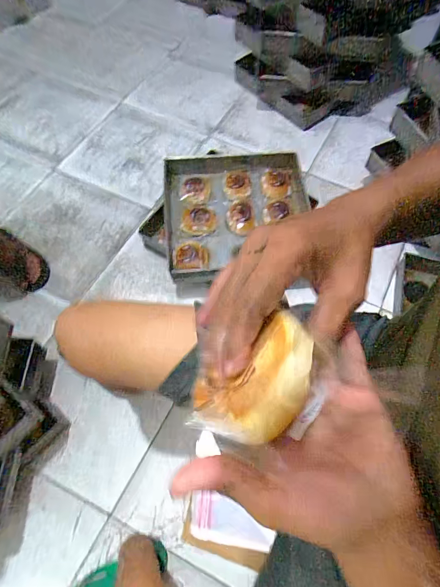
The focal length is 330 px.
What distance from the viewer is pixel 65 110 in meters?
1.54

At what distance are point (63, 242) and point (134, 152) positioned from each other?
480 millimetres

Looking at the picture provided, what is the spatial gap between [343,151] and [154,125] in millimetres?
774

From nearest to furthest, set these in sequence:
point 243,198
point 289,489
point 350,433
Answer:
point 289,489
point 350,433
point 243,198

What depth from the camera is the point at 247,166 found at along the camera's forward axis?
1113mm

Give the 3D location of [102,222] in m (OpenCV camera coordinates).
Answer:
(-0.397, -0.236, 1.219)

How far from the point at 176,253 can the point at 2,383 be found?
0.52 meters

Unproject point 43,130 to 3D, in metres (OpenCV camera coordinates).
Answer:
(-0.753, -0.695, 1.599)

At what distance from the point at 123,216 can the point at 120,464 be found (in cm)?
80.4

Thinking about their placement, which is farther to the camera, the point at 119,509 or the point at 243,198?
the point at 243,198

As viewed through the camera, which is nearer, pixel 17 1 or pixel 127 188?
pixel 127 188

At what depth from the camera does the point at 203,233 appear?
1.02 meters

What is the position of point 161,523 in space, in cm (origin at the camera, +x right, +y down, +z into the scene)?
(-13.6, 54.2, 73.6)

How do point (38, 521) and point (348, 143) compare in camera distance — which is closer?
point (38, 521)

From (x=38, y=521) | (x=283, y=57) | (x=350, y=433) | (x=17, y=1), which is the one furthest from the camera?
(x=17, y=1)

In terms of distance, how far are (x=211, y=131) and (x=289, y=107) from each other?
0.34 m

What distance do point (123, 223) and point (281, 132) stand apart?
29.71 inches

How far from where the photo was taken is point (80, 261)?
44.50 inches

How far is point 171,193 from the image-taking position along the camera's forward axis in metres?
1.13

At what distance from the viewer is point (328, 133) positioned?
4.498 ft

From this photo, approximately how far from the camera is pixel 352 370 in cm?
23.8

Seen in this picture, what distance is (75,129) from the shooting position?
155.3cm

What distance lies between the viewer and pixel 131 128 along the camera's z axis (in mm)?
1501
